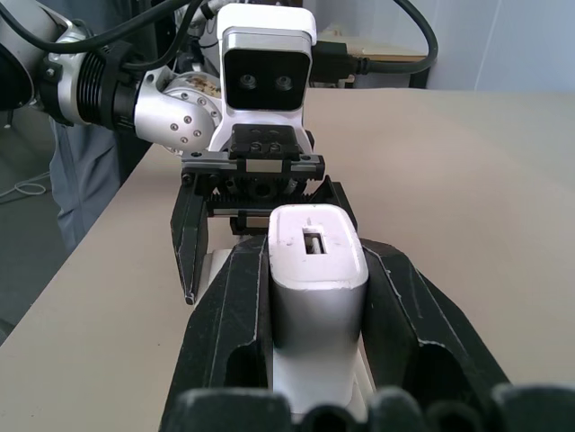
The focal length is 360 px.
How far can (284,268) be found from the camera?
7.8 centimetres

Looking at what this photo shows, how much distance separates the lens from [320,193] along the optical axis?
0.192 meters

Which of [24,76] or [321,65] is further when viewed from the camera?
[24,76]

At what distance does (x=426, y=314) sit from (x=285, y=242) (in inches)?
1.39

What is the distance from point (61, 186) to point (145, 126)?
0.785 meters

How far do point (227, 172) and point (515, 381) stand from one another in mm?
159

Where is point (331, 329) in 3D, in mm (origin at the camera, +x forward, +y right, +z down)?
(79, 11, 25)

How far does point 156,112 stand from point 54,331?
159 millimetres

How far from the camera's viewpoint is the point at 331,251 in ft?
0.271

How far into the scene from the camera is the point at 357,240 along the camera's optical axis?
0.286 ft

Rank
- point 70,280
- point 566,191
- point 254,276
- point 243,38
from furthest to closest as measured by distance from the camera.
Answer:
point 566,191, point 70,280, point 243,38, point 254,276

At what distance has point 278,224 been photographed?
0.093 m

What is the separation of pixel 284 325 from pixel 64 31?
0.279 m

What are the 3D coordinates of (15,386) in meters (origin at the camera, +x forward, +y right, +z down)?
(0.145, -0.110, 0.071)

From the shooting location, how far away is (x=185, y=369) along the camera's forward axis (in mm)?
57

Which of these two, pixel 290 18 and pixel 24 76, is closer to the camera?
pixel 290 18

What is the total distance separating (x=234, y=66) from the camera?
162mm

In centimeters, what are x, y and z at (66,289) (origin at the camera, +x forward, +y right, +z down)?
(19.5, -12.0, 4.1)

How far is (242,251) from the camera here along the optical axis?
0.083 meters

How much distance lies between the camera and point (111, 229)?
25.0cm

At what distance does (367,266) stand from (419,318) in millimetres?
21

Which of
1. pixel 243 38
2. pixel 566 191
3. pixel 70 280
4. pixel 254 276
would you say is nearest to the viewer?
pixel 254 276

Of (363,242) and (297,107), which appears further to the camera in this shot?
(297,107)
